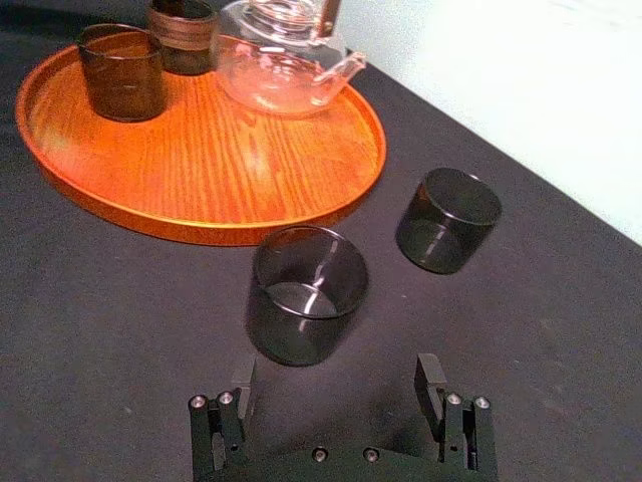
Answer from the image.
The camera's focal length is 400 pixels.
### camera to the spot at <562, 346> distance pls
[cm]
The depth is 29.6 centimetres.

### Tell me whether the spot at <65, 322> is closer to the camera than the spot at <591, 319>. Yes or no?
yes

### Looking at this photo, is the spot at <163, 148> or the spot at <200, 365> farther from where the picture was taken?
The spot at <163, 148> is further.

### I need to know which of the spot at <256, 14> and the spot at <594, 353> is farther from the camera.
I'd go with the spot at <256, 14>.

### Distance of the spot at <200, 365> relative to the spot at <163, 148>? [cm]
Just about 20.3 centimetres.

